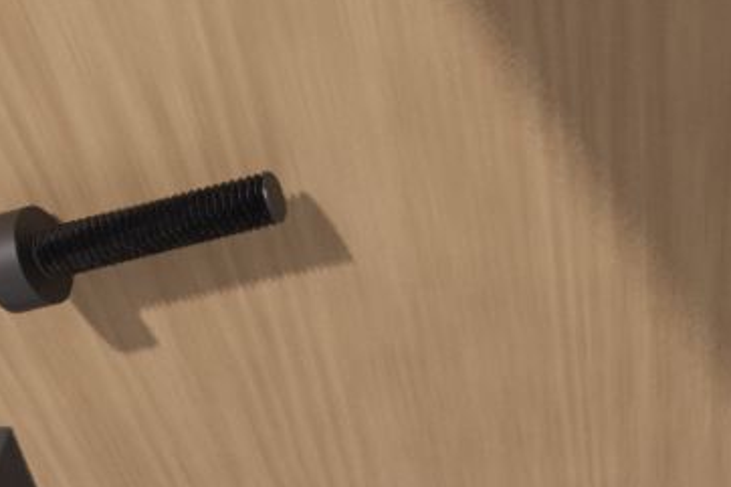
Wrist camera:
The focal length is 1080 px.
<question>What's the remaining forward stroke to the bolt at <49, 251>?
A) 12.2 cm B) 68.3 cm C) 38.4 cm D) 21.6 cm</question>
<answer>D</answer>
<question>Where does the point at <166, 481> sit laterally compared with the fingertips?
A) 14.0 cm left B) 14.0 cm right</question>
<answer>A</answer>
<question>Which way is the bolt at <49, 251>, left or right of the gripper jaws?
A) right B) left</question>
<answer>B</answer>
